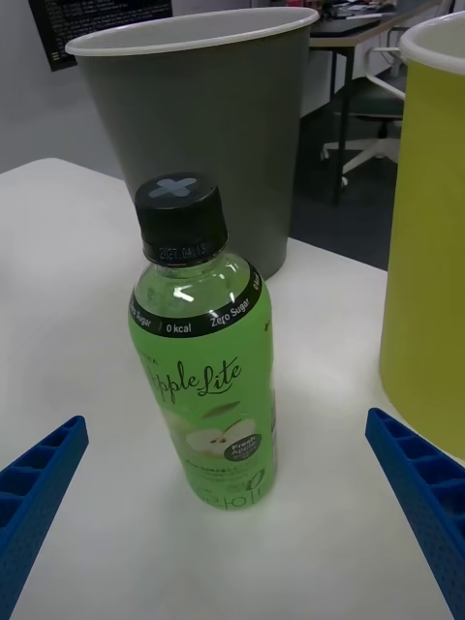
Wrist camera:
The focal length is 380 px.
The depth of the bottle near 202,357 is 144 millimetres.
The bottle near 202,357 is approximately 59 millimetres in width.
